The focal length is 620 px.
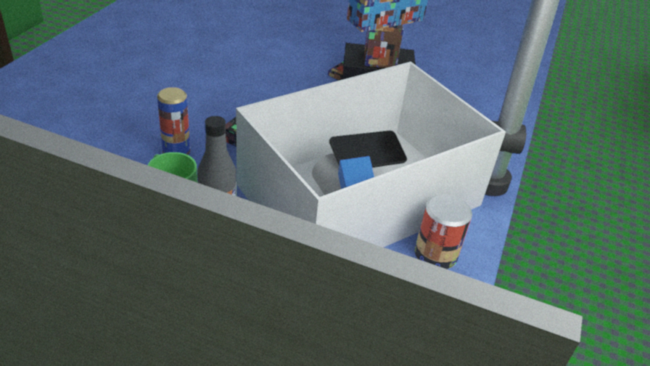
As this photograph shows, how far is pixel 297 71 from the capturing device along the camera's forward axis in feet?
4.894

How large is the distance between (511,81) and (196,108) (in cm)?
65.1

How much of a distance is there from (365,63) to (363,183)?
0.563 meters

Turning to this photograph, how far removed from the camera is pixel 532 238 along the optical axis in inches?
89.23

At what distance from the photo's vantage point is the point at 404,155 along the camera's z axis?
1.126 m

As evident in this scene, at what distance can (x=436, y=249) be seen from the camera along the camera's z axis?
1.006m

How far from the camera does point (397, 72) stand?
1216 mm

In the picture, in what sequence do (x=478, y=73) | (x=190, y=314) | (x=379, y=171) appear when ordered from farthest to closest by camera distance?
(x=478, y=73)
(x=379, y=171)
(x=190, y=314)

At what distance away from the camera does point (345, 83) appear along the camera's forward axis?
115.4 centimetres

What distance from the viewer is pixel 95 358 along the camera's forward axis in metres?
0.599

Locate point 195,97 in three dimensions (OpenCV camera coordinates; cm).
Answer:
(-28.4, -18.7, 136.8)

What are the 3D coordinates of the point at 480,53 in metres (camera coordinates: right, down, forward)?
(0.410, -0.342, 1.645)

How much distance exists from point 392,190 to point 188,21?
91.6 cm

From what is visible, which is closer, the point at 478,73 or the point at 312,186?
the point at 312,186

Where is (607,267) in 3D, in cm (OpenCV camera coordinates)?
(99.1, 29.6, 218.7)

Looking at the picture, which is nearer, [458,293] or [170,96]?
[458,293]

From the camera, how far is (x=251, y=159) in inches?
41.78

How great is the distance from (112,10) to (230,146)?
66.7 cm

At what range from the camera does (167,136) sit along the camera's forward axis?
1.161 m

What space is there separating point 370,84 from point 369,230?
12.63 inches

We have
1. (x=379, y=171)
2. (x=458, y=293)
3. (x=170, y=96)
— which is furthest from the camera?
(x=379, y=171)

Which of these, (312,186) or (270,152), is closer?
(270,152)

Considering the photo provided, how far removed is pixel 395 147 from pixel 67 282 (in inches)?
27.71
